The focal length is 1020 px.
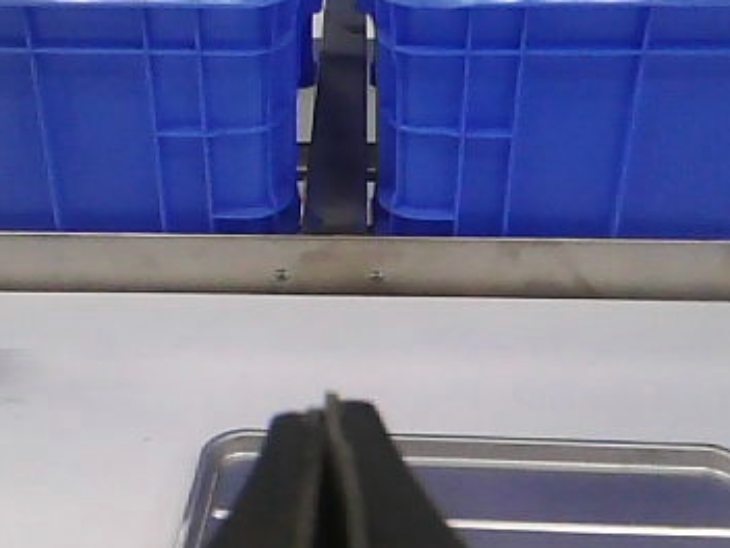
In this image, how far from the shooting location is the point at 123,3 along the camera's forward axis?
52.7 cm

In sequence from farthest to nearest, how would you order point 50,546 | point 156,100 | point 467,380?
point 156,100 → point 467,380 → point 50,546

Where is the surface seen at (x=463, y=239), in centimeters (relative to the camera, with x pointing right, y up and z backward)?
(5.8, 2.0, -60.2)

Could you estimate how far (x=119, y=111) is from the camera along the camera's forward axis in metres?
0.56

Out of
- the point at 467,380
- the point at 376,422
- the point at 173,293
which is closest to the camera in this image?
the point at 376,422

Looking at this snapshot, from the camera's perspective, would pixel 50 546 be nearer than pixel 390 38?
Yes

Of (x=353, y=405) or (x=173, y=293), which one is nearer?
(x=353, y=405)

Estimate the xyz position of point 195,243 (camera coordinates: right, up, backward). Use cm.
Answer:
(-10.0, 1.8, -60.2)

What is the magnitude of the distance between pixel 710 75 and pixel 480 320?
18.0cm

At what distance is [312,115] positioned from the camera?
0.74 m

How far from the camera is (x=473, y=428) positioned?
48.7 cm

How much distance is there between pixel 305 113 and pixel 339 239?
18.4cm

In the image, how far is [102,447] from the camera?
18.44 inches

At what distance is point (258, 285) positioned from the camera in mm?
615

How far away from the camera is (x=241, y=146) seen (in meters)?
0.58

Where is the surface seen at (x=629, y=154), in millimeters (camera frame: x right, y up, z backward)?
(147, 67, -578)

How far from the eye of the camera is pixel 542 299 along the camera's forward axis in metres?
0.62

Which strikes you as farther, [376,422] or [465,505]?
[465,505]

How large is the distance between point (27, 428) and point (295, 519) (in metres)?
0.42

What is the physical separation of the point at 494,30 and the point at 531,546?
0.872 ft

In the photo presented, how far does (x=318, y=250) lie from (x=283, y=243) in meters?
0.02

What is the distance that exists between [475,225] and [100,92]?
230 mm

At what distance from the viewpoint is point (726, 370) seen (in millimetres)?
537
